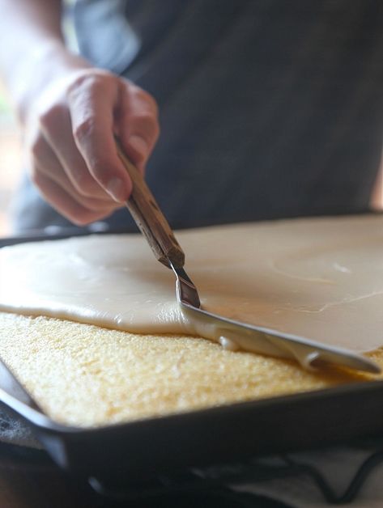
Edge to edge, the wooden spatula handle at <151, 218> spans 1.7 cm.
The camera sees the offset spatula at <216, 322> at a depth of 57.2 cm.
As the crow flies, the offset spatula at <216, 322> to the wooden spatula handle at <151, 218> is 10.9 cm.
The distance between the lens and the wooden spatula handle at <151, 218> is 65.2 cm.
